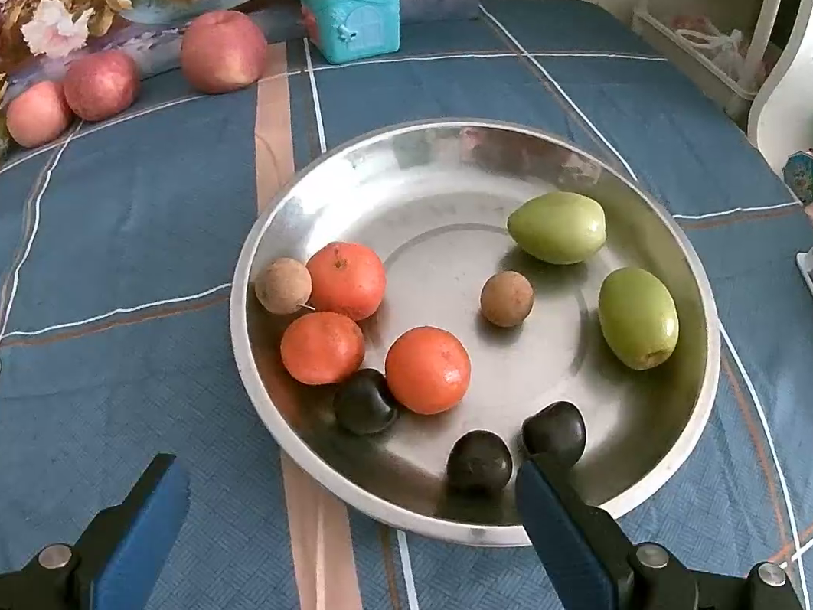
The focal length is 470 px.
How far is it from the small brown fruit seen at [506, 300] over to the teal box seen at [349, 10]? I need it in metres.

~0.281 metres

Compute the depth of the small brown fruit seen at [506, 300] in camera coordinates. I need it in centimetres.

~20.5 centimetres

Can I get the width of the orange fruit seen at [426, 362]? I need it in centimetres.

~3.4 centimetres

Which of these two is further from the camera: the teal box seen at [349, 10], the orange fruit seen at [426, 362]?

the teal box

